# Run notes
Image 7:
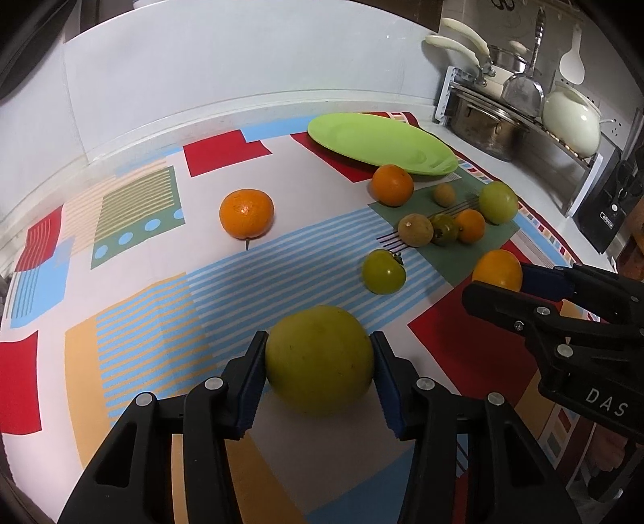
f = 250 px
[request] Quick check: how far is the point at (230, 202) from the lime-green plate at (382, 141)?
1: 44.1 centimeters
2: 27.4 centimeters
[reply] 2
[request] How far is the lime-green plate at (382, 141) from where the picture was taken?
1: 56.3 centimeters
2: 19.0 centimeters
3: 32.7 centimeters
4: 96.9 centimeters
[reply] 3
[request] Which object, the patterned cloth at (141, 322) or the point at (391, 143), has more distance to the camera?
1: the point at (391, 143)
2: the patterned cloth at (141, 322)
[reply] 1
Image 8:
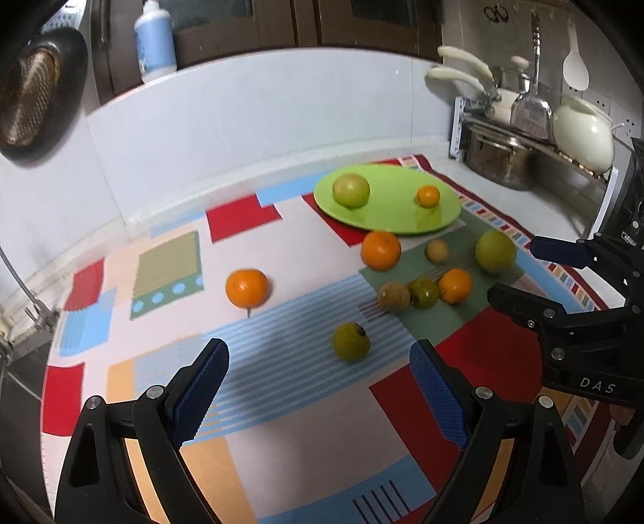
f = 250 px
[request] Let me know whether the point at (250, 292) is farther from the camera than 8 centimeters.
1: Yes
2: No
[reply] 1
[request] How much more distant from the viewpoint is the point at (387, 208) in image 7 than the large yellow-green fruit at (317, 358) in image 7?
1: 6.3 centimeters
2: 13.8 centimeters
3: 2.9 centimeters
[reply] 2
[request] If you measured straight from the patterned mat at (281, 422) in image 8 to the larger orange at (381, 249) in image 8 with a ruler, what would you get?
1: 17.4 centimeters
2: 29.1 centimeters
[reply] 1
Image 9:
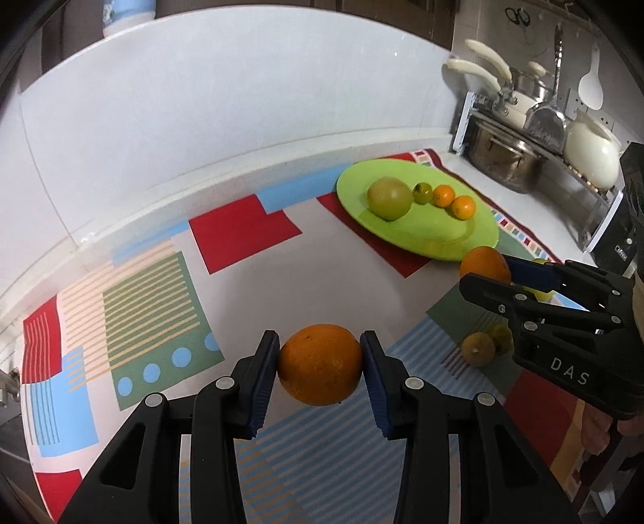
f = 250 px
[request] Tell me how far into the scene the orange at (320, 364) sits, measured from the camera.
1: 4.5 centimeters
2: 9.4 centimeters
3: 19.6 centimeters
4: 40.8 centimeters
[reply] 2
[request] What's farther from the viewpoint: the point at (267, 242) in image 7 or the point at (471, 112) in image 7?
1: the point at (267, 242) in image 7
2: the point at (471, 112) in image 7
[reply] 2
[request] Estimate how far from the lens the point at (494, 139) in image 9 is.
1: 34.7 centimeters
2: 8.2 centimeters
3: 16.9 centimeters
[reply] 1
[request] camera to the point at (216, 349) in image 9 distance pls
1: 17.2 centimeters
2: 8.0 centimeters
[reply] 1
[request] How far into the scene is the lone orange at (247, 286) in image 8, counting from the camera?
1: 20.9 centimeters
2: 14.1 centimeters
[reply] 1
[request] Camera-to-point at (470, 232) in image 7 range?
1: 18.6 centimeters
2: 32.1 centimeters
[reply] 1
